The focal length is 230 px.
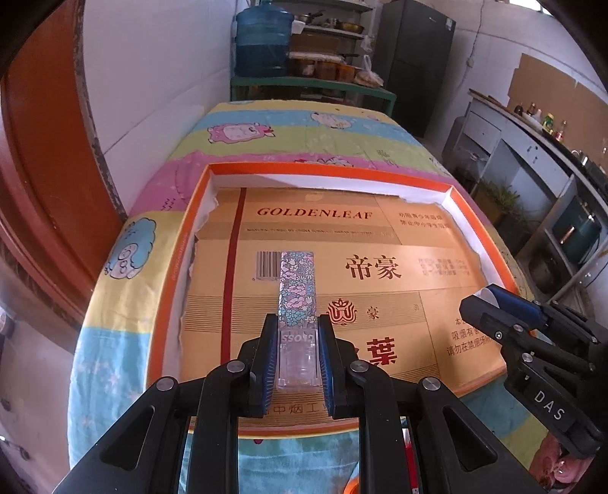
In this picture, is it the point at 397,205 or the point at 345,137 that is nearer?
the point at 397,205

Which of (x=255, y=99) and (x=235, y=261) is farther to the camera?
(x=255, y=99)

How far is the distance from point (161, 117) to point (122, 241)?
0.217 meters

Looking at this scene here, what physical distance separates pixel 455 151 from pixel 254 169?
1.657 meters

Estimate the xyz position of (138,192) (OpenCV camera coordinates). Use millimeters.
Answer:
(-202, -85, 234)

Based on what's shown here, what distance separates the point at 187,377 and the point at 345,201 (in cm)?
21.7

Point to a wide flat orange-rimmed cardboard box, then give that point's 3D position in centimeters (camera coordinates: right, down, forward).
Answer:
[323, 169], at (2.5, -9.5, 23.2)

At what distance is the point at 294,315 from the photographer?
0.116 metres

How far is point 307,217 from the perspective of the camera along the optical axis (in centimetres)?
21.8

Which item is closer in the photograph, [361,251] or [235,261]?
[235,261]

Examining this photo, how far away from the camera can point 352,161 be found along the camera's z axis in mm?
312

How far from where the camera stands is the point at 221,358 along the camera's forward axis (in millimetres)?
132

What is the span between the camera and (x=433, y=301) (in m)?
0.171

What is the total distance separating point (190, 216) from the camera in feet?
0.557

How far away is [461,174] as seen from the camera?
4.123 ft

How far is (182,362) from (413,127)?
253.8cm

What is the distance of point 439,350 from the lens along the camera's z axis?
0.480 feet

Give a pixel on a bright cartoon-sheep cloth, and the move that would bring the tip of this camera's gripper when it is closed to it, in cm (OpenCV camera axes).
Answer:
(266, 125), offset (-6.1, -28.4, 25.1)

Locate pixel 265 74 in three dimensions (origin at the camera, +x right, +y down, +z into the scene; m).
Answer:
(-0.156, -0.853, 0.819)
